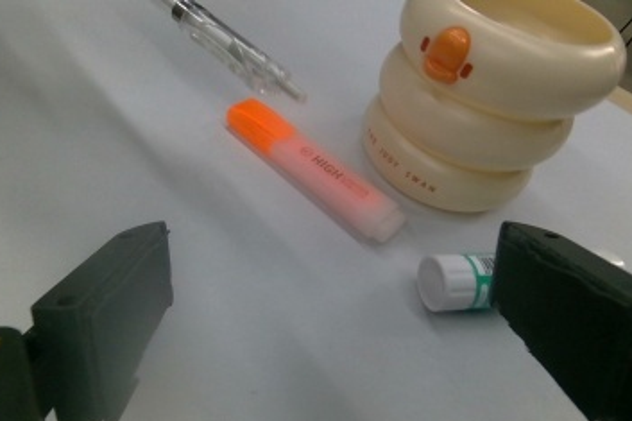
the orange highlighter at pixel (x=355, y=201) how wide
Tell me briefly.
Maybe 2.3cm.

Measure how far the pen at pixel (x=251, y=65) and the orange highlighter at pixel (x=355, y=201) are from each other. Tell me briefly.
Best guess: 8.3cm.

